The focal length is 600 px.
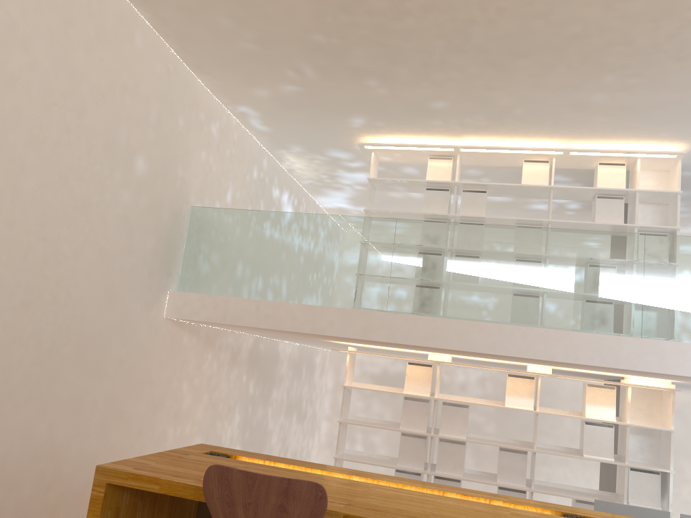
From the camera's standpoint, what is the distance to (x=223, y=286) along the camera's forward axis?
501 cm

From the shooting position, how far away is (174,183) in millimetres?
4959

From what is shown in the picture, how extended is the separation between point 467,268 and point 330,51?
1.95 meters

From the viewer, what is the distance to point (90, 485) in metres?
4.20

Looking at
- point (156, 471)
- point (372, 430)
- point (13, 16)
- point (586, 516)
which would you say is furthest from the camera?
point (372, 430)

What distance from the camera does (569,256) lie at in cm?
441

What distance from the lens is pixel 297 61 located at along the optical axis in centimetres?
472

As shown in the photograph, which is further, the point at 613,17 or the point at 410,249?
the point at 410,249

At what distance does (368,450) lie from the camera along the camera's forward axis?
377 inches

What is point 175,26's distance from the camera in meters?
4.45

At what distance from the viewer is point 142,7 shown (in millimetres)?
4249

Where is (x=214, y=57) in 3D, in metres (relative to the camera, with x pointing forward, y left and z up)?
(4.83, 1.05, 1.63)

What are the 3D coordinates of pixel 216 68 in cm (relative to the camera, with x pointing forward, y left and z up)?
(499, 108, 159)

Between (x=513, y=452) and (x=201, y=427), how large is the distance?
9.69ft

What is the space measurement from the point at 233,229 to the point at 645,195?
3.74m

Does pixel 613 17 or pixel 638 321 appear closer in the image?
pixel 613 17

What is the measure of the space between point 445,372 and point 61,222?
702 centimetres

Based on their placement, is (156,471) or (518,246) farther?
(518,246)

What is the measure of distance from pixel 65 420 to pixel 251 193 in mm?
3212

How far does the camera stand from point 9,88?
3.27 m

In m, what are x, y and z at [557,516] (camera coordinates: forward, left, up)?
(2.11, -0.75, -0.91)

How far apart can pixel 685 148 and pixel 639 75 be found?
1.46 metres

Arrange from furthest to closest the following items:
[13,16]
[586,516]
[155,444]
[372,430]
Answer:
[372,430] > [155,444] > [13,16] > [586,516]
